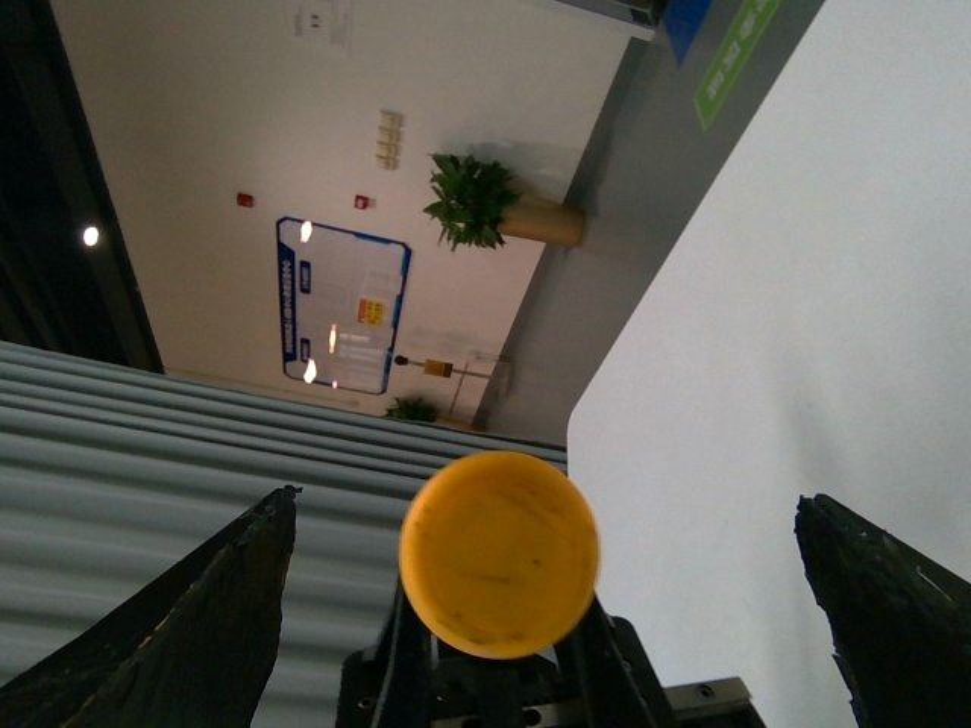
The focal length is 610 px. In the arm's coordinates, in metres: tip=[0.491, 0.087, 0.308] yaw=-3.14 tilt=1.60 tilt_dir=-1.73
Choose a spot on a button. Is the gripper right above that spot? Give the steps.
Button: at (501, 552)
Where the gripper would land: right of the picture
Error right in the picture ≈ -0.015 m
Error up in the picture ≈ 0.006 m
Picture right, in the arm's axes = (cos(yaw), sin(yaw)) = (cos(-3.14), sin(-3.14)) = (-1.000, -0.002)
Picture up, in the arm's axes = (-sin(yaw), cos(yaw)) = (0.002, -1.000)
Move = error right × picture right + error up × picture up = -0.015 × (-1.000, -0.002) + 0.006 × (0.002, -1.000) = (0.015, -0.006) m
Goal = tip + move = (0.491, 0.087) + (0.015, -0.006) = (0.506, 0.081) m
Distance to move = √(0.015² + (-0.006)²) = 0.016 m
Lined up (within 0.02 m)? 0.016 < 0.02, so yes
